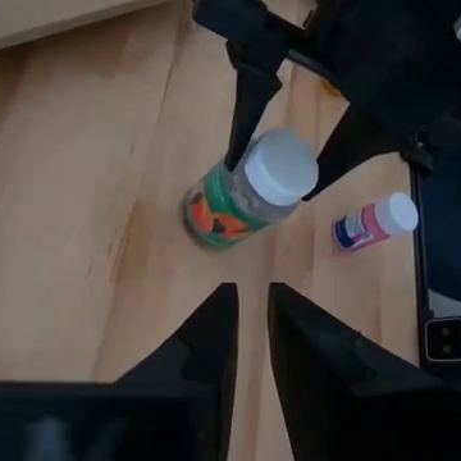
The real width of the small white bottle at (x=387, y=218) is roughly 4 centimeters.
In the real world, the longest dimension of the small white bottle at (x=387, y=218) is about 9 centimeters.
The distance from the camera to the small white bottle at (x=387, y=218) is 38 centimeters.
